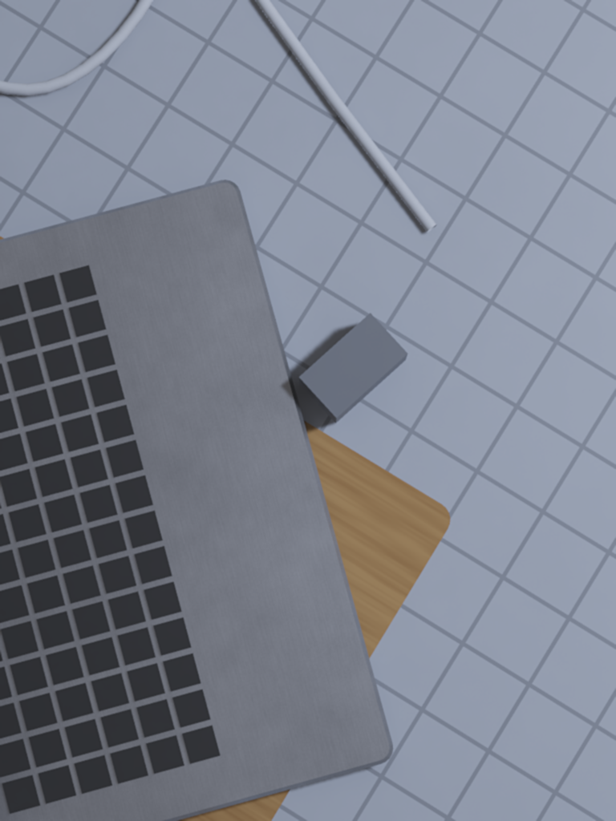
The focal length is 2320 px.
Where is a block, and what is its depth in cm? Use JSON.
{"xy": [353, 367], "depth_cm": 119.0}
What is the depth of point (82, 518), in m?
1.20
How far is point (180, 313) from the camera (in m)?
1.21
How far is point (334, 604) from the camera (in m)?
1.19
